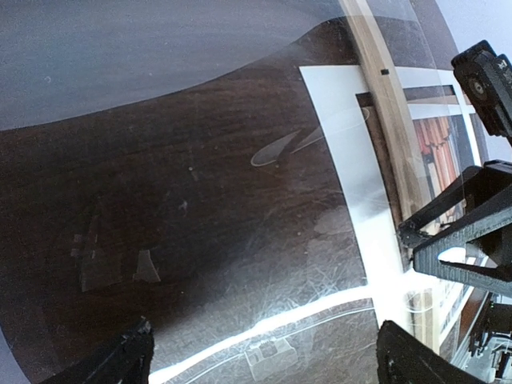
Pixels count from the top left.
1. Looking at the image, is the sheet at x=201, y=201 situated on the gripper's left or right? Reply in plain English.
The answer is left.
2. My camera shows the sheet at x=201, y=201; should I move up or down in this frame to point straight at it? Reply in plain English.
Up, in the camera frame.
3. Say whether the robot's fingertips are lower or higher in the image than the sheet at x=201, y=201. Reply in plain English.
In the image, the robot's fingertips appear lower than the sheet at x=201, y=201.
